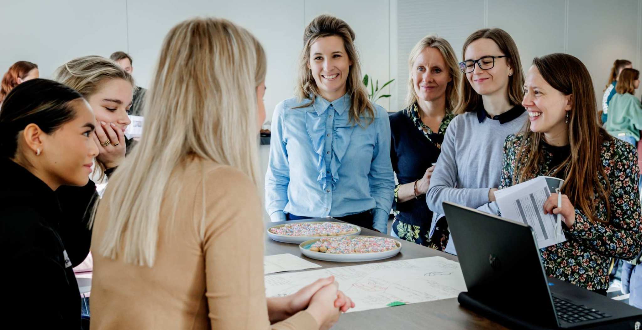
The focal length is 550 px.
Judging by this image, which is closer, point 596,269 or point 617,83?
point 596,269

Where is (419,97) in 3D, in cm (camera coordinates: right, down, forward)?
(46, -31, 256)

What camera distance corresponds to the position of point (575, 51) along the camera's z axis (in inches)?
312

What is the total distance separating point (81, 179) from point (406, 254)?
967 millimetres

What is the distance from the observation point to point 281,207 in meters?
2.49

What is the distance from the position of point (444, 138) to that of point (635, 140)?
5.57 meters

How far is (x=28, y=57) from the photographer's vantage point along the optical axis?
5059 mm

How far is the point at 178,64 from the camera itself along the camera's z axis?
38.3 inches

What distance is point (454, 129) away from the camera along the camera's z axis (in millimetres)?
2275

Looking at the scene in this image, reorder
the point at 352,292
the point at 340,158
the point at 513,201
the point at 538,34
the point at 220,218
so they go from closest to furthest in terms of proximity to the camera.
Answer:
the point at 220,218 < the point at 352,292 < the point at 513,201 < the point at 340,158 < the point at 538,34

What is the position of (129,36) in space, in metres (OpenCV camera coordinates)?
(-1.88, -1.26, 5.45)

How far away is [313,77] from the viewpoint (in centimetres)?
253

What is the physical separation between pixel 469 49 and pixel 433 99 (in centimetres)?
38

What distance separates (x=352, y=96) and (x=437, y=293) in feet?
4.34

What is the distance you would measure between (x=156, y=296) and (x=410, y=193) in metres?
1.66

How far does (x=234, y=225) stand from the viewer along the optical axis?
896mm

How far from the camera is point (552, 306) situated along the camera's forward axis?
1062 mm

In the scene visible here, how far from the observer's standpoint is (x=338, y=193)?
2404 millimetres

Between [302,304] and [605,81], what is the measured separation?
27.9 ft

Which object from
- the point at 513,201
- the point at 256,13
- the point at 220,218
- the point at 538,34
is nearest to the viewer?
the point at 220,218

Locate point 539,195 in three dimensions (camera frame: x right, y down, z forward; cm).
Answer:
(64, 9, 162)

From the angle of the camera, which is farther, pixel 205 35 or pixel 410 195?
pixel 410 195

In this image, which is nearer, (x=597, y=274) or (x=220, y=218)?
(x=220, y=218)
